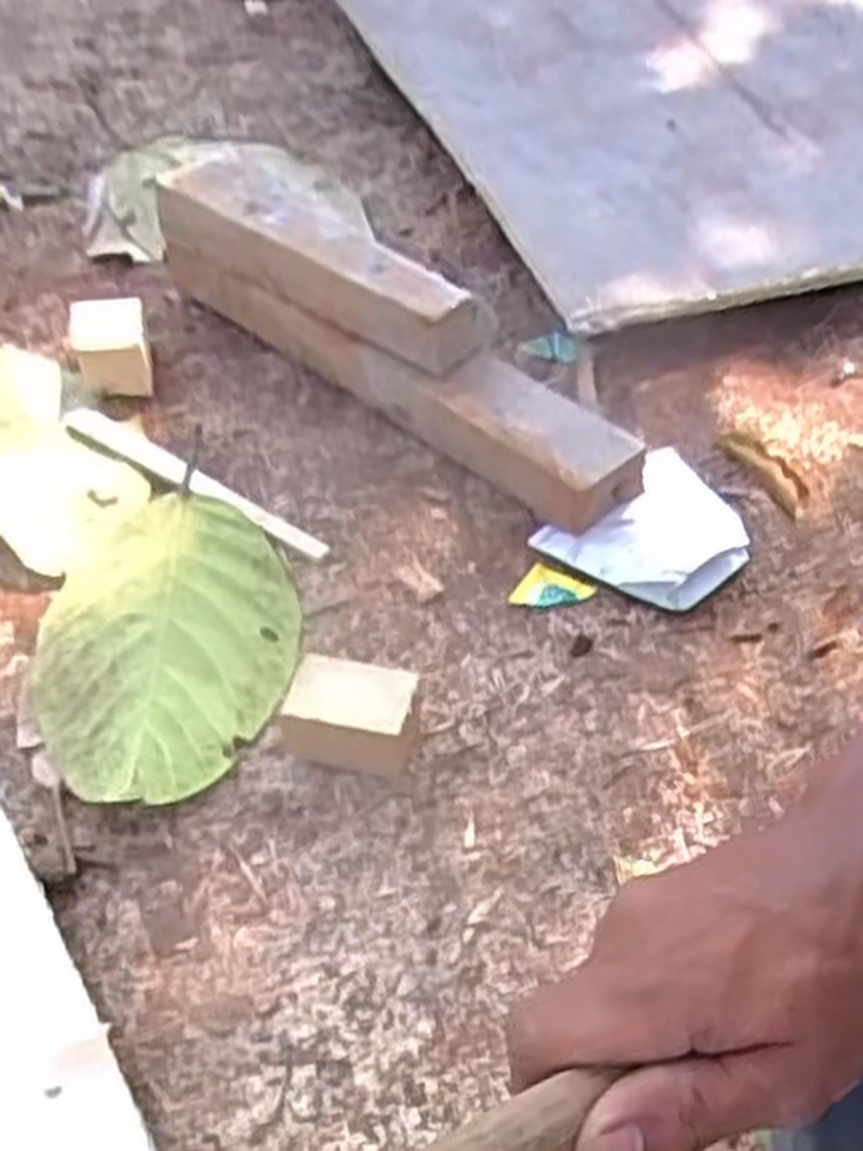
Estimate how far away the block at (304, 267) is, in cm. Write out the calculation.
Endpoints: (158, 183), (492, 327)
Physical size ≈ 21.5 cm
Size in the image = √((492 − 158)² + (327 − 183)²) = 364 px
Focal length ≈ 1210 px
Depth = focal length × physical size / size in the image = 1210 × 21.5 / 364 = 71.5 cm
